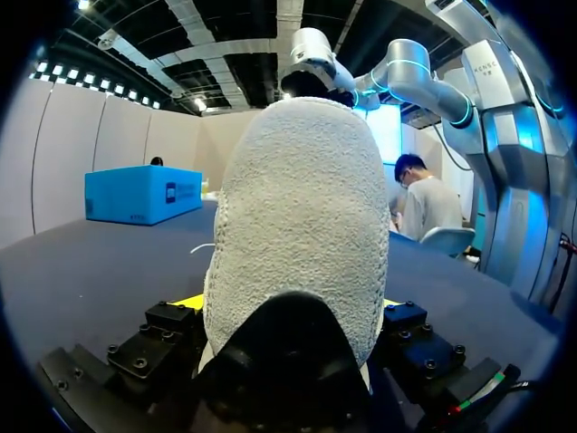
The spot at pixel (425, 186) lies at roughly 77.2 cm from the camera.
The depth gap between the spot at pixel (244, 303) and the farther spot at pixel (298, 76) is 20.0 cm.
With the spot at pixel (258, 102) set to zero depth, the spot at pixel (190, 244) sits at -458.3 cm.
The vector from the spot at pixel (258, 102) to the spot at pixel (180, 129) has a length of 350.6 cm.
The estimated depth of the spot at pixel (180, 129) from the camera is 215.3 cm.
